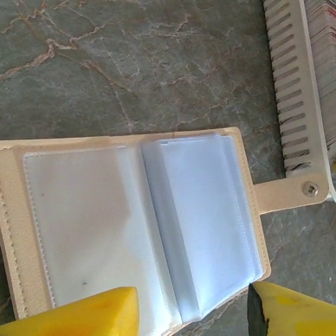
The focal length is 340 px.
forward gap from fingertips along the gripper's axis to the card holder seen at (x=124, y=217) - 6.7 cm.
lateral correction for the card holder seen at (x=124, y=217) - Left.
